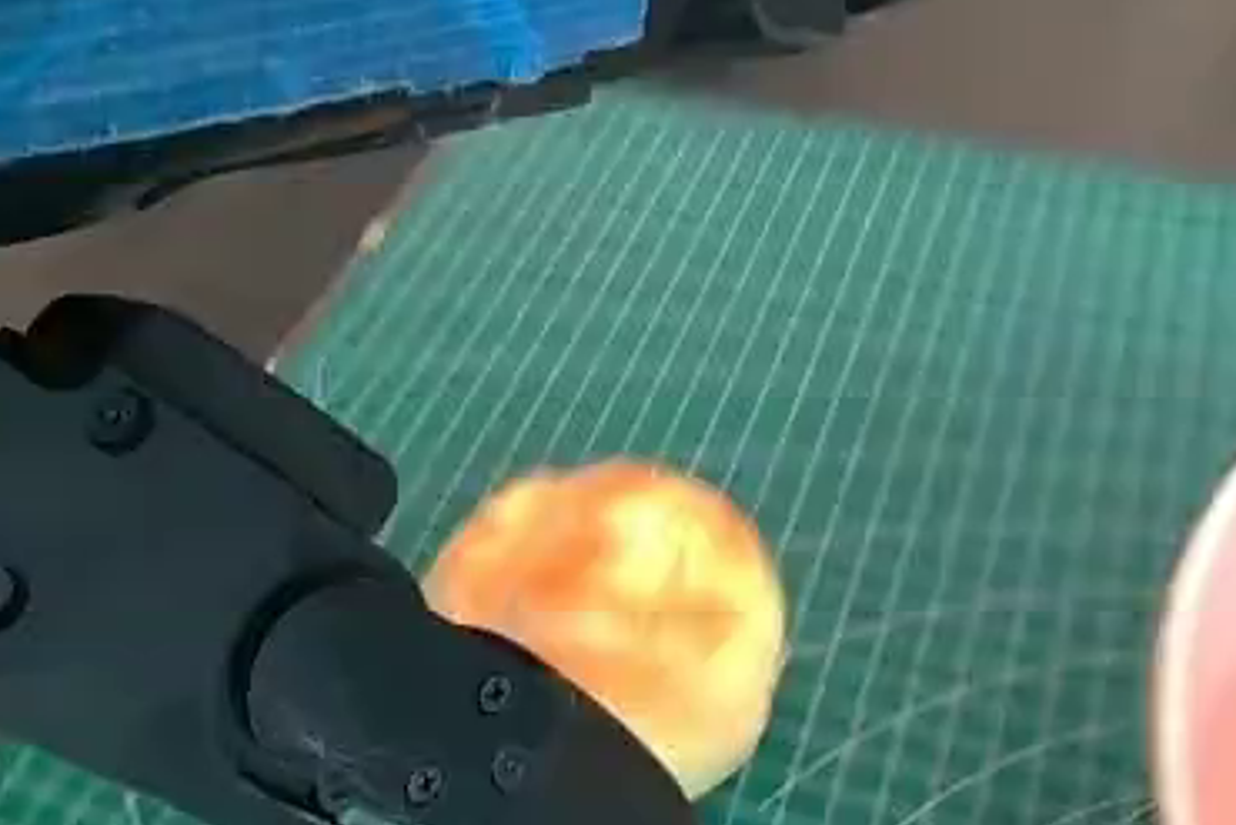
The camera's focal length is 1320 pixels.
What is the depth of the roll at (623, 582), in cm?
28.4
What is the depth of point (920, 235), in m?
0.396
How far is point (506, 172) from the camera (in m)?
0.435
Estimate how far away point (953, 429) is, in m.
0.342
